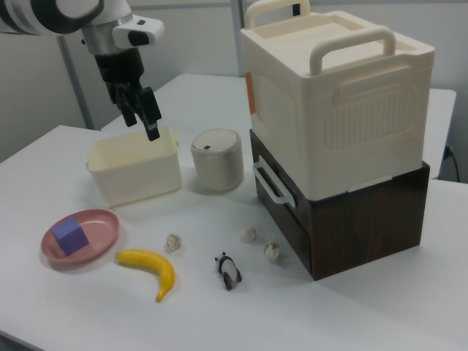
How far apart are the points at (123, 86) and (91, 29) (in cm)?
11.7
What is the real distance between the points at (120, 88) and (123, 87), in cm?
2.0
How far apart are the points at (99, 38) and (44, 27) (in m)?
0.100
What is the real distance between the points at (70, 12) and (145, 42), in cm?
12.9
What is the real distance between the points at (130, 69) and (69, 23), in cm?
14.0
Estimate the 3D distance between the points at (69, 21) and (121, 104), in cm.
22.9
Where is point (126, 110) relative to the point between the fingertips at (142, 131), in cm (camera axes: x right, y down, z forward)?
-3.3, -4.4, 1.1
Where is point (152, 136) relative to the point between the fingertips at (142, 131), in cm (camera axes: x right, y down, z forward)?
2.7, 1.3, -4.8
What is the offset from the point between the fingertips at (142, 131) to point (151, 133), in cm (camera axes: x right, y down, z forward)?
2.6, 0.8, -5.1
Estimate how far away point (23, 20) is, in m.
0.630
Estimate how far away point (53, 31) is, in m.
0.632
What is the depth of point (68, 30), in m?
0.640
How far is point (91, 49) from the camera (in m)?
0.730
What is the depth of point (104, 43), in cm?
71.2
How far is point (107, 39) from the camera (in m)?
0.709
